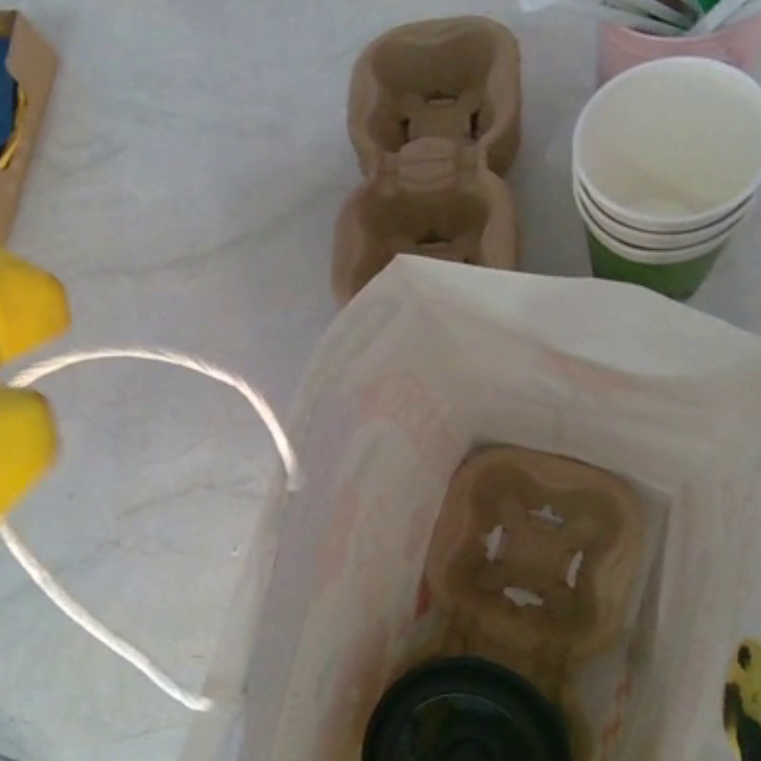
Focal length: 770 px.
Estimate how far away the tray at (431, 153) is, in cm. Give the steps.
Real span ≈ 9.7 cm
Edge pixels: (356, 158), (512, 163)
Span in the image = √((512 − 356)² + (163 − 158)²) = 156 px
Distance from the camera = focal length × real span / span in the image = 770 × 9.7 / 156 = 47.9 cm
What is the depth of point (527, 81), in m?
0.552
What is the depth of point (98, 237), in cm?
62.0
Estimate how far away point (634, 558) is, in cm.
39.5
